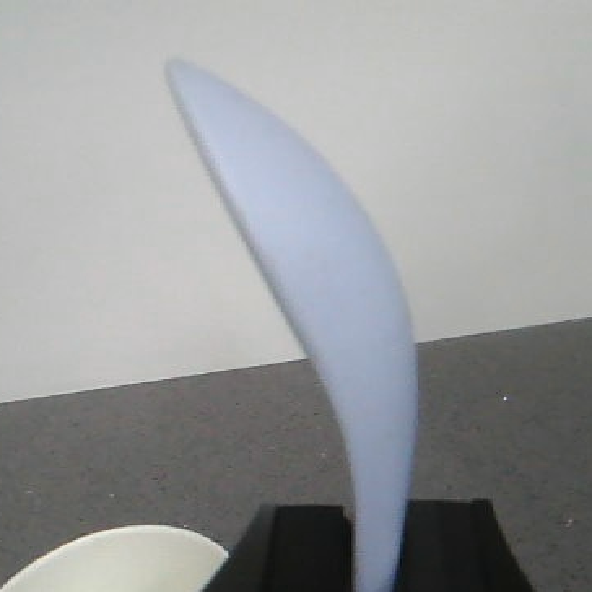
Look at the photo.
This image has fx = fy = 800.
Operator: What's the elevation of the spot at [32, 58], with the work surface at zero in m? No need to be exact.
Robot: ~0.26 m
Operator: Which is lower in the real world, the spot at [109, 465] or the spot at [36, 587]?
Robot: the spot at [109, 465]
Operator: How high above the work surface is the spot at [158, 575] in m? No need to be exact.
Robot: ~0.11 m
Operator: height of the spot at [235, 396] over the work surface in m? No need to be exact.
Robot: ~0.00 m
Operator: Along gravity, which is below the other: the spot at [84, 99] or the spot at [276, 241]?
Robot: the spot at [84, 99]
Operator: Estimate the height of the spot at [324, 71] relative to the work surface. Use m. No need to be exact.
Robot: ~0.24 m
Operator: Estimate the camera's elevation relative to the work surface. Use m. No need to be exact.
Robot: ~0.33 m
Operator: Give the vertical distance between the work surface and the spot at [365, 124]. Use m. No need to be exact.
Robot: ~0.20 m
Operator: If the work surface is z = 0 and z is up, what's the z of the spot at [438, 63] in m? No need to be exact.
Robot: ~0.24 m
